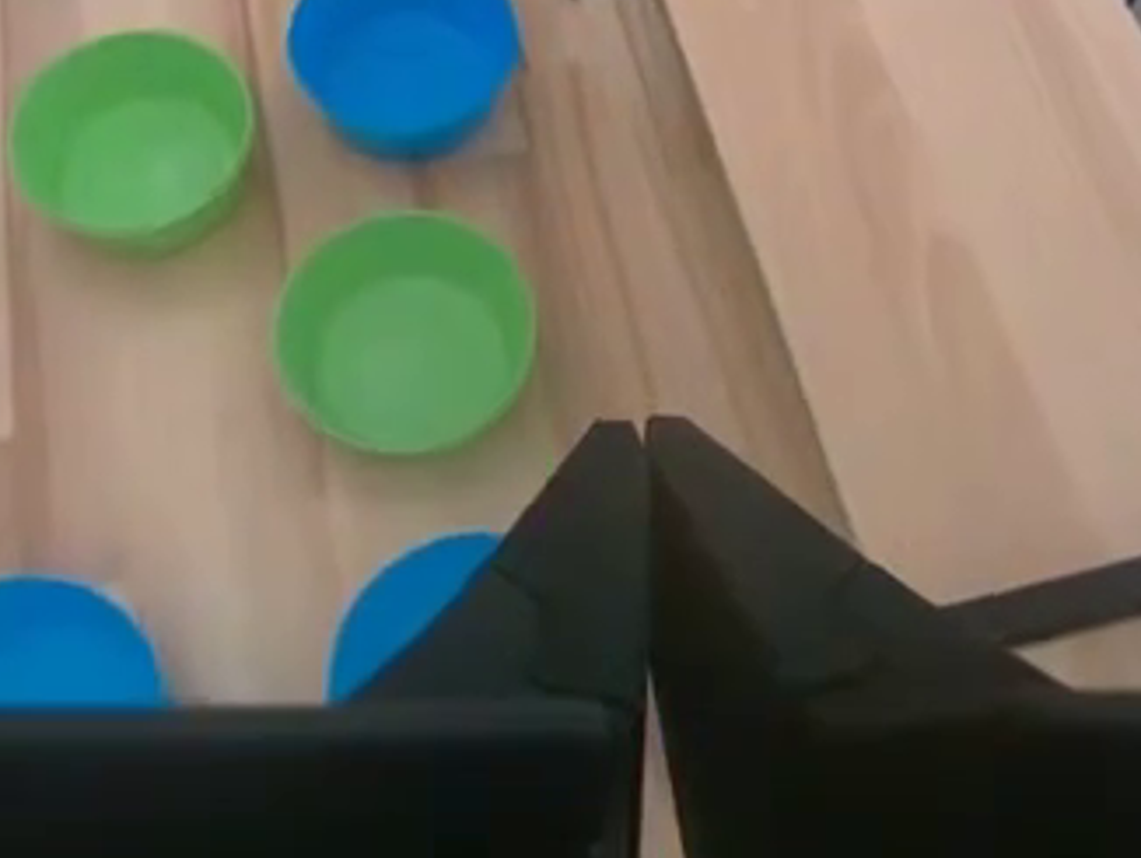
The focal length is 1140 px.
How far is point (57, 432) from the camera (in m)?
0.531
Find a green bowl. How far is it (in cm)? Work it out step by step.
Position in the image: (411, 313)
Edge pixels: (278, 334), (533, 334)
Size in the image = 533 − 278 = 255 px
Actual size ≈ 11.9 cm
Distance from the camera = focal length × actual size / size in the image = 1140 × 11.9 / 255 = 53.2 cm
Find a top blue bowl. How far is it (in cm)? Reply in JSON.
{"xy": [400, 26], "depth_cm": 63.9}
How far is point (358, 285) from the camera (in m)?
0.556
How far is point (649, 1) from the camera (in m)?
0.659
